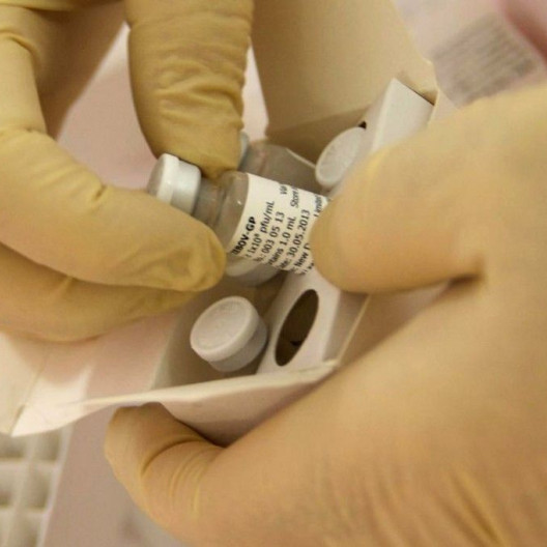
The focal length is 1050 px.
How far from the camera would you say the glass vial at 243,212 is? I need it in centimetres. Answer in JSON.
=> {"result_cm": 18.8}
Tell me the distance from the viewpoint to the vial label at 277,225. I need it in centimetres. Answer in JSON.
=> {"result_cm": 18.9}
How much distance separates the camera from the white vial cap at 229,334? I need it in centimetres. Answer in JSON.
=> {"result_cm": 19.3}
Please compute the straight-line distance between the surface at 172,111 and the white vial cap at 229,334. I need it in centimetres. Answer in JSON.
=> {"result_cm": 4.4}
Ranking the surface at 90,54 and the surface at 120,346 by distance from the camera, which comes out farther? Answer in JSON.
=> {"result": "surface at 90,54"}
Tell me the distance from the viewpoint to the surface at 172,111. I need it in centimetres. Answer in JSON.
=> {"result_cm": 19.9}
Find the distance between the surface at 266,253 and the camera. I need it in centimetres. Answer in JSON.
=> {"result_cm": 19.1}
Distance, the vial label at 277,225 to the glass vial at 243,212? I need it in centimetres. Answer in JSON.
=> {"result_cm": 0.6}
